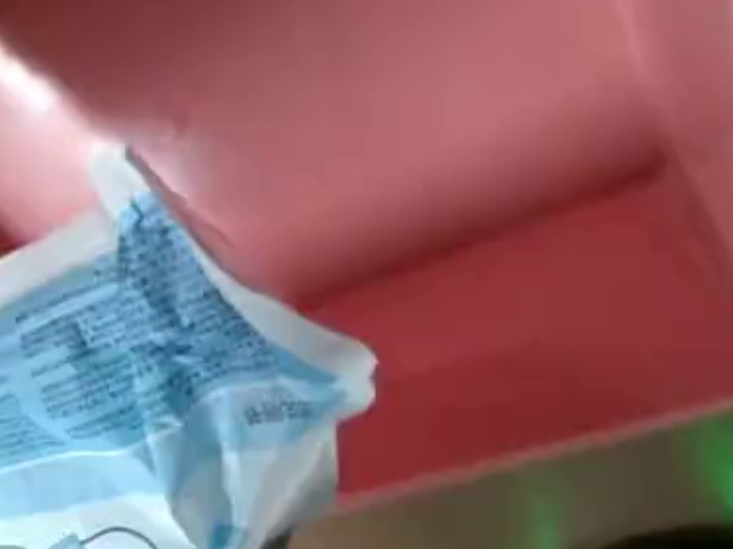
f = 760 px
### distance camera point (192, 516)
12.2cm

### The packet at (63, 424) and point (423, 83): distance?
17.9cm

### Depth estimate for the packet at (63, 424), please.
13.2cm

